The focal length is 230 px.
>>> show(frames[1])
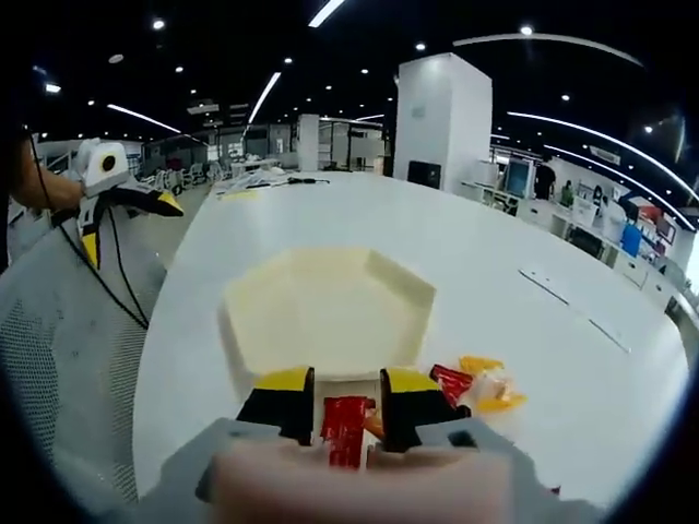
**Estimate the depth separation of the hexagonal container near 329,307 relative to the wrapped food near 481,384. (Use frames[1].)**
9.9 centimetres

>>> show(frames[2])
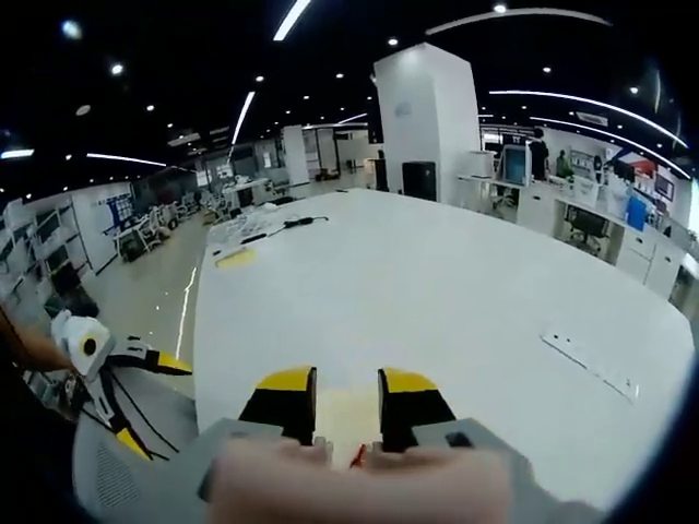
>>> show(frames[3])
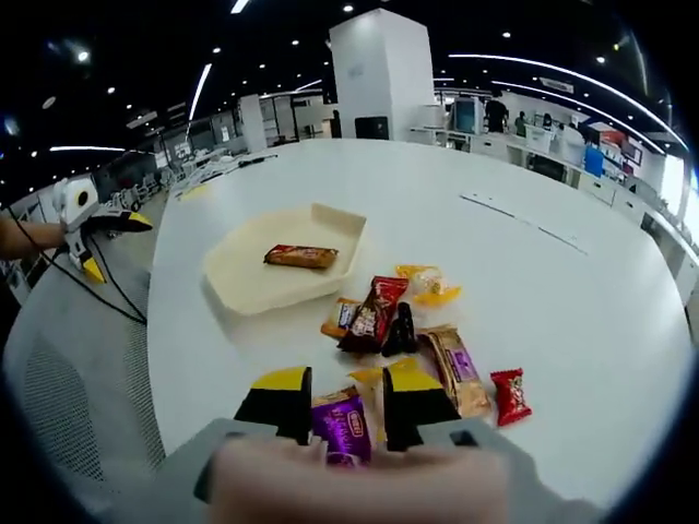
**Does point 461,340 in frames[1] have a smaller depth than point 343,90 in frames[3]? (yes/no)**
yes

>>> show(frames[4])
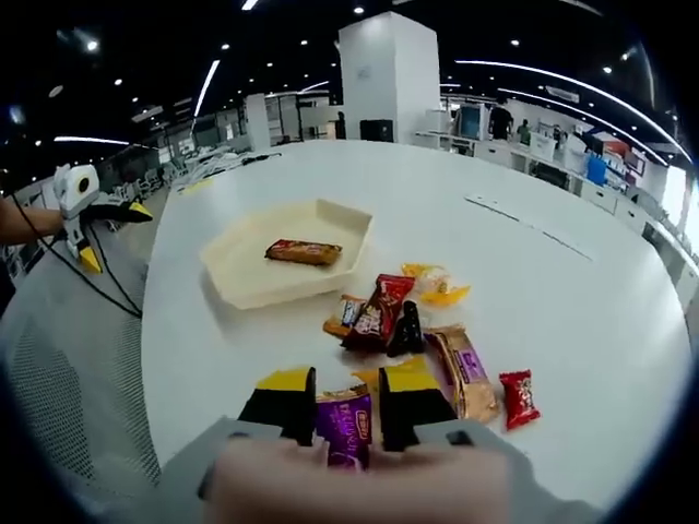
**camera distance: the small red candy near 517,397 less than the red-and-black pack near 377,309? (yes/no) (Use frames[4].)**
yes

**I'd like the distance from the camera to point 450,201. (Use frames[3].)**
39.9 centimetres

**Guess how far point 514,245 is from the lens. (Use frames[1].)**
48.0 centimetres

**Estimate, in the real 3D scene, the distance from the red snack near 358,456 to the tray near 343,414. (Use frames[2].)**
6.6 centimetres

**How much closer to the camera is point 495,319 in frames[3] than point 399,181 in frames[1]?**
116.2 centimetres

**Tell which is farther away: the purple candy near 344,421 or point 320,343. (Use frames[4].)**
point 320,343

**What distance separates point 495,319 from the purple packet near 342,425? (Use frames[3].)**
16.3 centimetres

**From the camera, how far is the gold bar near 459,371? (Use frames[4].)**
12.6 centimetres

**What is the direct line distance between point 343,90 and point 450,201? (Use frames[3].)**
330.8 centimetres

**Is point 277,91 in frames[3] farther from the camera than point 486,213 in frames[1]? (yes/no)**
yes

